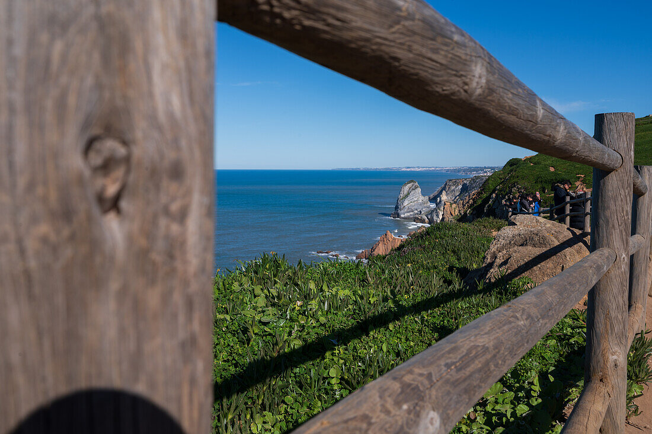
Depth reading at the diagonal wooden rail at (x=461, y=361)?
1.199m
